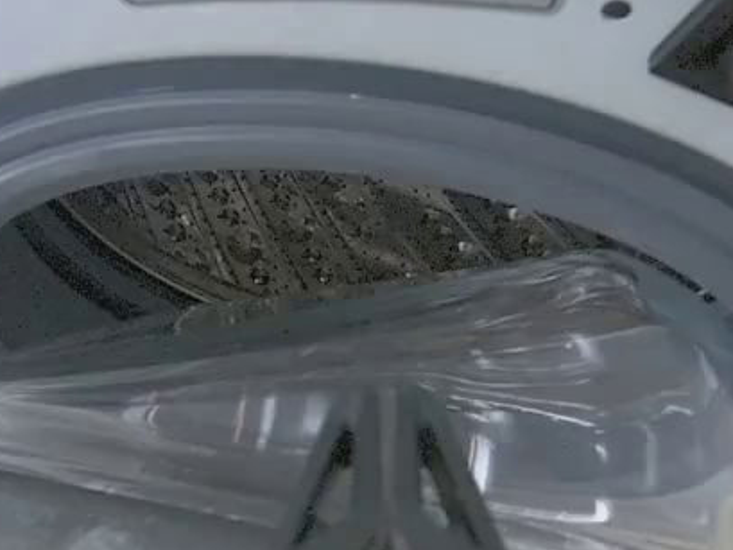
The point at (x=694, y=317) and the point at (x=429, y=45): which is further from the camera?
It's the point at (x=694, y=317).
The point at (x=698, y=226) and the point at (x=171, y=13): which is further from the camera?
It's the point at (x=698, y=226).
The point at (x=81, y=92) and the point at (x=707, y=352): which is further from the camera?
It's the point at (x=707, y=352).
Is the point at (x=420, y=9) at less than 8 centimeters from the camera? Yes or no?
No
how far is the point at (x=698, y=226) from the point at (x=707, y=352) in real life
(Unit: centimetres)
I'd say 5.3 centimeters.
